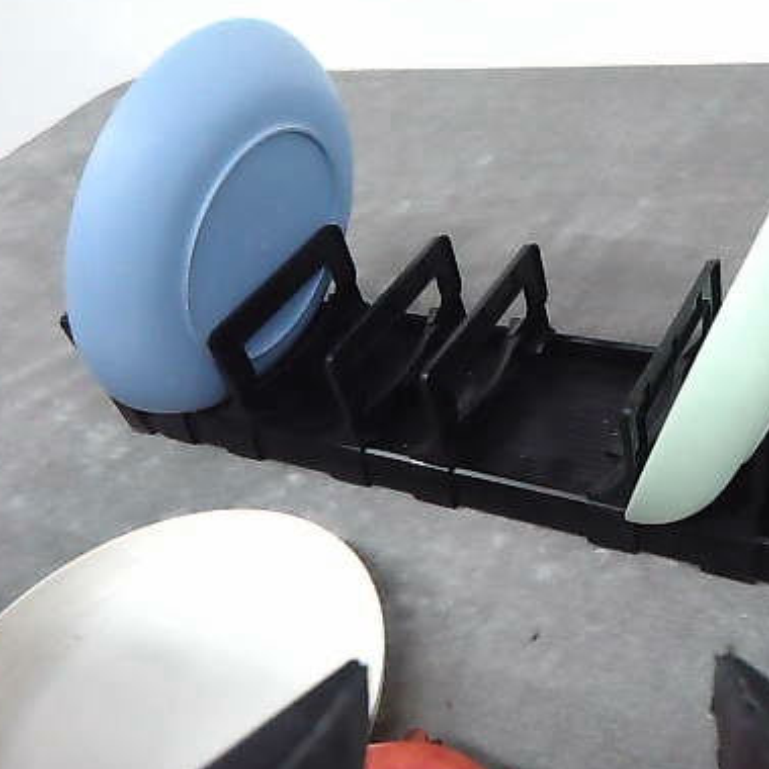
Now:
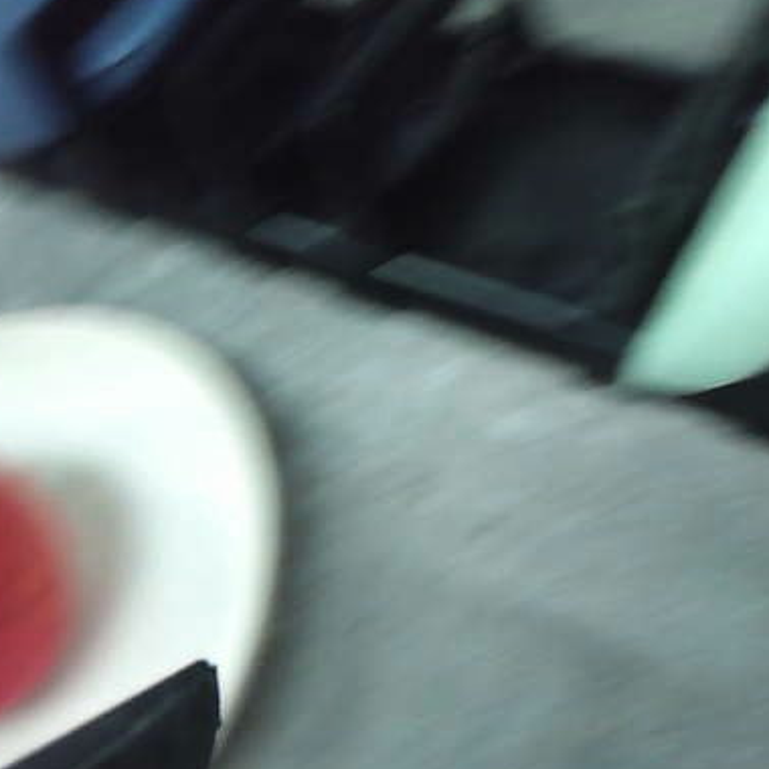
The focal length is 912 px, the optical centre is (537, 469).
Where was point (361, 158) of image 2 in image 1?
[448, 400]
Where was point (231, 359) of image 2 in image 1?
[344, 539]
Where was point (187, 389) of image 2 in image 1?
[319, 555]
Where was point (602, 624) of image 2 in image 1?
[618, 694]
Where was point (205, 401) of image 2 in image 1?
[333, 562]
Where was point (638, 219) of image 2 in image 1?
[629, 424]
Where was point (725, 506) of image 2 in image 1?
[698, 615]
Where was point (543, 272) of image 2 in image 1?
[564, 473]
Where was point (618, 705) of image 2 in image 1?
[632, 745]
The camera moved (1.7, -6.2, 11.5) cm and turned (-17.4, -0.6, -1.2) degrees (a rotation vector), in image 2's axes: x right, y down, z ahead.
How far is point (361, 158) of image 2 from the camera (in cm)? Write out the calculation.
In image 1: (448, 400)
Lens distortion: small
Without the rotation = (448, 400) rotated by (17.4, 0.6, 1.2) degrees = (456, 104)
Shift in x = 456 - 361 = 95 px
Pixels from centre = 456 - 537 = -81 px
Depth = (focal length × move right - pixels from centre × move ahead) / shift = (912 × 1.7 - (-81) × 11.5) / 95 = (1550.4 - (-931.5)) / 95 = 2481.9 / 95 = 26.1 cm
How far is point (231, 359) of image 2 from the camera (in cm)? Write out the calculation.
In image 1: (344, 539)
Lens distortion: small
Without the rotation = (344, 539) rotated by (17.4, 0.6, 1.2) degrees = (351, 254)
Shift in x = 351 - 231 = 120 px
Pixels from centre = 351 - 537 = -186 px
Depth = (focal length × move right - pixels from centre × move ahead) / shift = (912 × 1.7 - (-186) × 11.5) / 120 = (1550.4 - (-2139)) / 120 = 3689.4 / 120 = 30.7 cm
